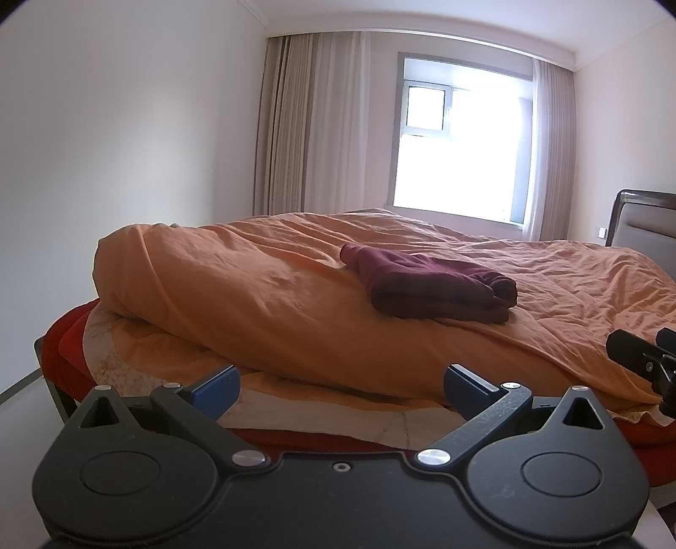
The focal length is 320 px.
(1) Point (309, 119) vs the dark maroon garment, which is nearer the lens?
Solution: the dark maroon garment
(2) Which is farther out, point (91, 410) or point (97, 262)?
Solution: point (97, 262)
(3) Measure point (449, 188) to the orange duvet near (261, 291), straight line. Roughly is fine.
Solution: 3.4 metres
